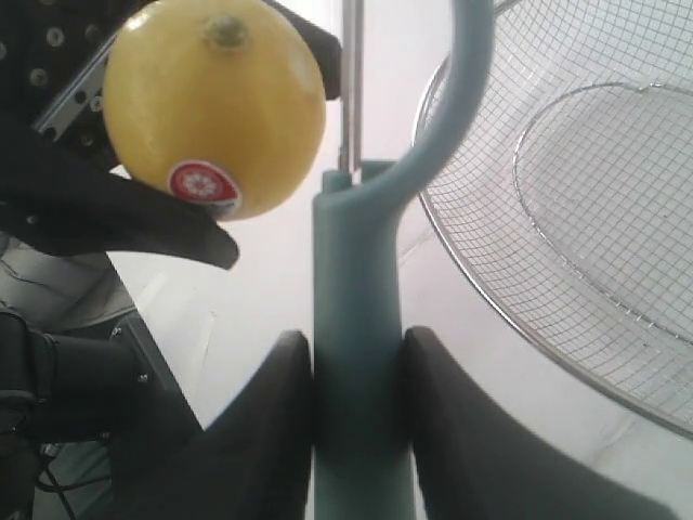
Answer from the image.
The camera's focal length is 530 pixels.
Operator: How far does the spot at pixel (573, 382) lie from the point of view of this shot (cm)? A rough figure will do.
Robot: around 32 cm
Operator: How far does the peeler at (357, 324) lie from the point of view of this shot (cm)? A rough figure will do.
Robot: around 10 cm
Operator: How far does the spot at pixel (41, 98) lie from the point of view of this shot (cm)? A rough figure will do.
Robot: around 16 cm
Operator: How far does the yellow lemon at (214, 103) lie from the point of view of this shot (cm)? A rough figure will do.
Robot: around 11 cm
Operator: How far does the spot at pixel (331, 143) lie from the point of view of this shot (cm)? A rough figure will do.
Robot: around 49 cm
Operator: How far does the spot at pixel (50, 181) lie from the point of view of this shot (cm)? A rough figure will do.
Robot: around 13 cm
